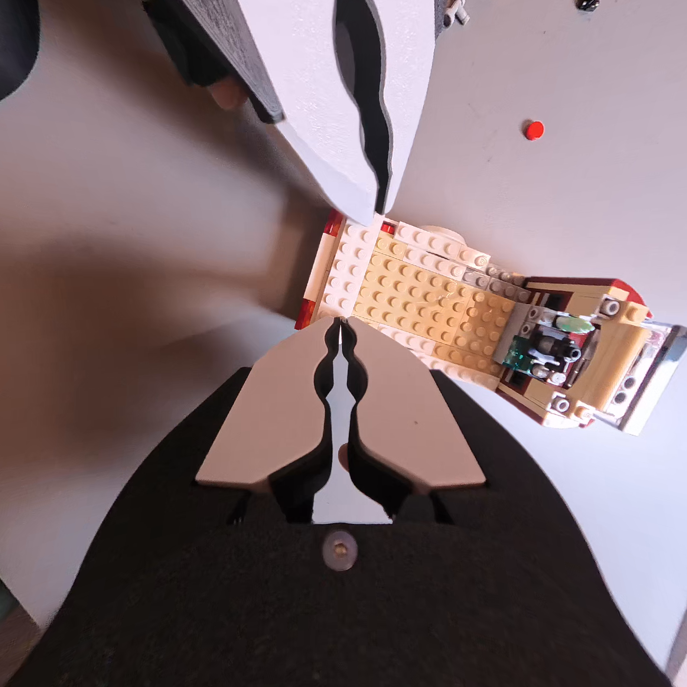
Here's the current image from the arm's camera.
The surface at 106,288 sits 0.15 metres from the camera.
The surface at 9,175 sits 0.14 metres from the camera.
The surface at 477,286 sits 0.15 metres from the camera.
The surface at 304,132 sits 0.09 metres from the camera.
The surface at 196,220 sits 0.15 metres from the camera.
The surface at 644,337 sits 0.10 metres from the camera.
